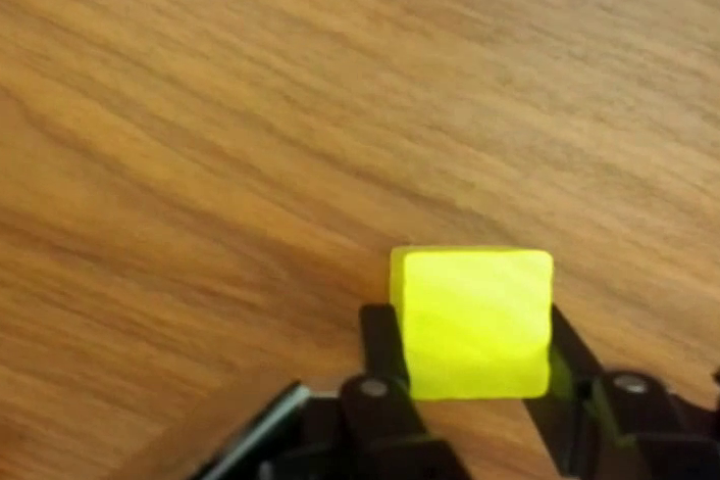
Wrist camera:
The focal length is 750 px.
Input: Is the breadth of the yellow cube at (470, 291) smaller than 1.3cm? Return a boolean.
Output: false
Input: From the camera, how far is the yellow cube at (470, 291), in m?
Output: Maybe 0.154m.
